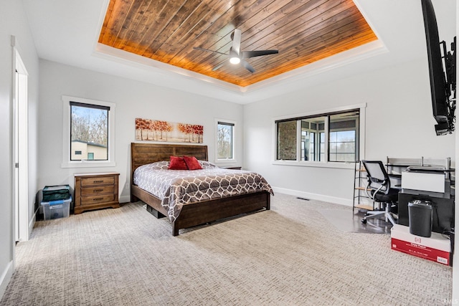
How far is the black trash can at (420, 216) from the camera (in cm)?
221.9
